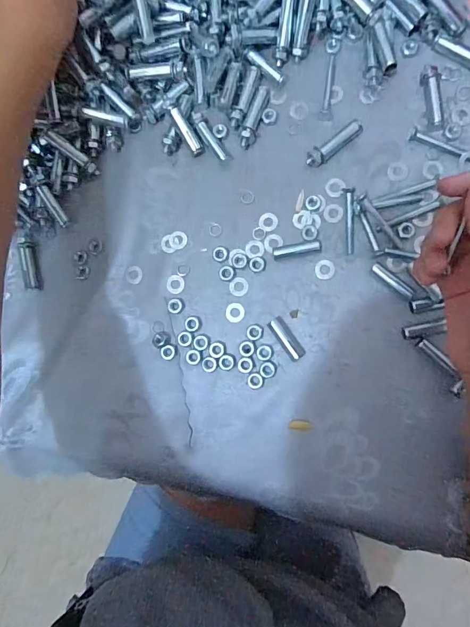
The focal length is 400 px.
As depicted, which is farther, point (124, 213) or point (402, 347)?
point (124, 213)

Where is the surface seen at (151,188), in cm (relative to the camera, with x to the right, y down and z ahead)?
(-7.6, -11.3, 36.4)

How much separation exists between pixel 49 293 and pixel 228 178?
193 mm

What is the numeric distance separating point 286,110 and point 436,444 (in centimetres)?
30.4

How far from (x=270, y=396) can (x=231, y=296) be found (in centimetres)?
9.1

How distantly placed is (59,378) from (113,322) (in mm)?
68

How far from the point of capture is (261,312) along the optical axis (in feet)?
1.12

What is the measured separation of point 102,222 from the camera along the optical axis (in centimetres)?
36.9

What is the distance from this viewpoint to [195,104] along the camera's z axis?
1.189 feet

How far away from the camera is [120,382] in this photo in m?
0.35

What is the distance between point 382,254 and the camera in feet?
1.06

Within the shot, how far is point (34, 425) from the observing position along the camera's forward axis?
35.6 centimetres

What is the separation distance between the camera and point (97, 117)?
1.192ft

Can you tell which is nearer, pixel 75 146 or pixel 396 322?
pixel 396 322

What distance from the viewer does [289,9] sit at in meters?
0.34

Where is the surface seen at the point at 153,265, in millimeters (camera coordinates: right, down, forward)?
(-73, -43, 357)

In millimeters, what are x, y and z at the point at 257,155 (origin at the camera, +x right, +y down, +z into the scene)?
(20, -139, 354)

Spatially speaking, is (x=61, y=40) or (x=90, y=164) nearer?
(x=61, y=40)

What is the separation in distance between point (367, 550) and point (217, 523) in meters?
0.78

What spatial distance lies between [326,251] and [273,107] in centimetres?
13.7

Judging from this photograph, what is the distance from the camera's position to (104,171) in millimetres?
371
